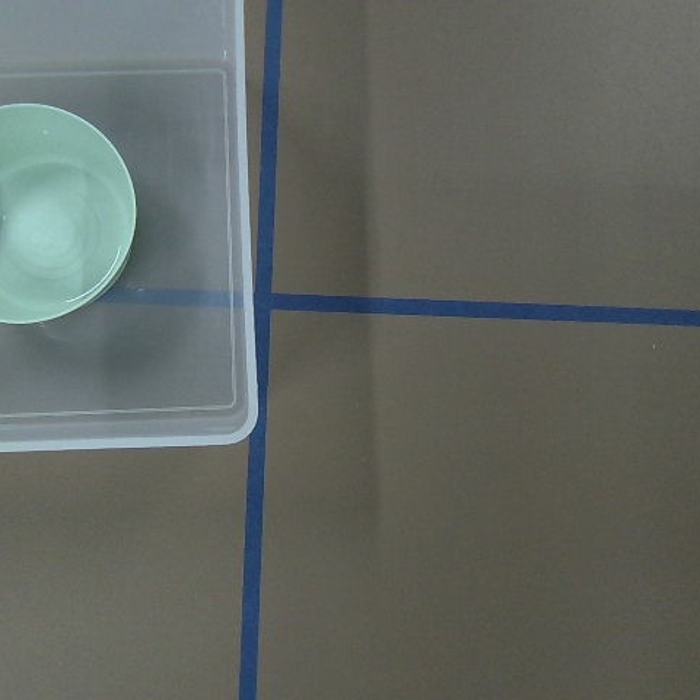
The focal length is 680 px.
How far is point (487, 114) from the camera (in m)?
0.42
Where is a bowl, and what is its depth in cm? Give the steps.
Location: (25, 204)
Opposite edges: (22, 104), (22, 323)
Size in the image = 323 - 104 = 219 px
Actual size ≈ 11.9 cm
Distance from the camera = focal length × actual size / size in the image = 680 × 11.9 / 219 = 36.9 cm
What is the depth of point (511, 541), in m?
0.40
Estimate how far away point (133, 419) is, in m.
0.40
